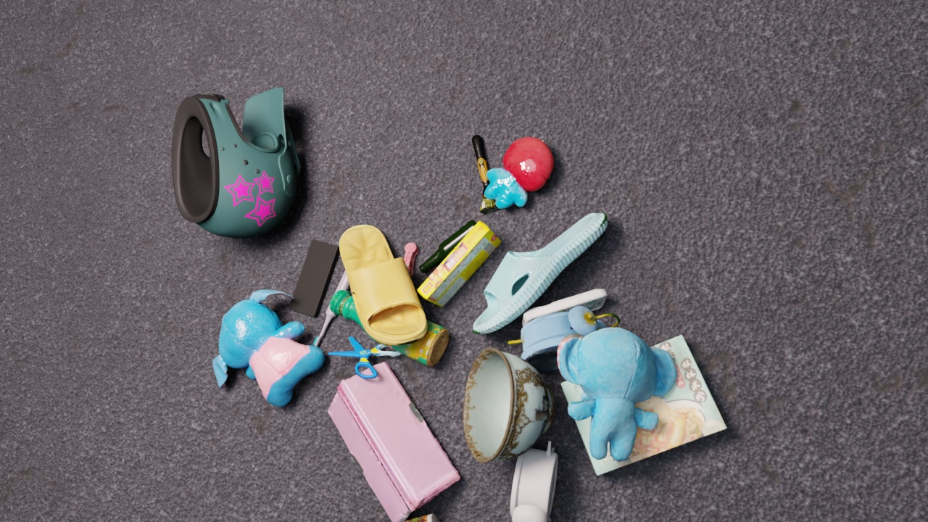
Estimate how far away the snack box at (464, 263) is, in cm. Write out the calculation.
Opposite edges: (491, 230), (427, 300)
Actual size ≈ 15.6 cm
Size in the image = √((491 - 427)² + (300 - 230)²) = 95 px
Focal length ≈ 670 px
Depth = focal length × actual size / size in the image = 670 × 15.6 / 95 = 110.0 cm
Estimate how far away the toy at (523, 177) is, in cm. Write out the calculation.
Opposite edges: (546, 144), (493, 205)
Actual size ≈ 13.3 cm
Size in the image = √((546 - 493)² + (205 - 144)²) = 81 px
Depth = focal length × actual size / size in the image = 670 × 13.3 / 81 = 110.0 cm
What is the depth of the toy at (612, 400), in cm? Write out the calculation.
Opposite edges: (616, 327), (616, 460)
Actual size ≈ 18.5 cm
Size in the image = 460 - 327 = 133 px
Depth = focal length × actual size / size in the image = 670 × 18.5 / 133 = 93.2 cm
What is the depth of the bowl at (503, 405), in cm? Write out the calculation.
Opposite edges: (489, 347), (489, 462)
Actual size ≈ 16.3 cm
Size in the image = 462 - 347 = 115 px
Depth = focal length × actual size / size in the image = 670 × 16.3 / 115 = 95.0 cm
